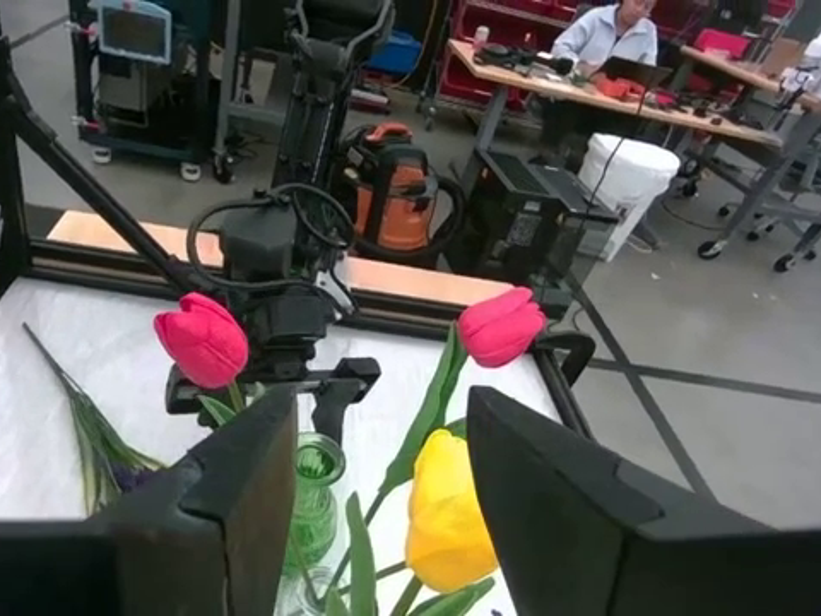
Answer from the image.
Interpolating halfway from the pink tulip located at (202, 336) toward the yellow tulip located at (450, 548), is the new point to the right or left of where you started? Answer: Right.
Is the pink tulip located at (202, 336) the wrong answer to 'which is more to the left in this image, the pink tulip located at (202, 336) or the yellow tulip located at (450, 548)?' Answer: No.
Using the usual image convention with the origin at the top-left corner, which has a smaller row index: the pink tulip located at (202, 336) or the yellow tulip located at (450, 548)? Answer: The pink tulip.
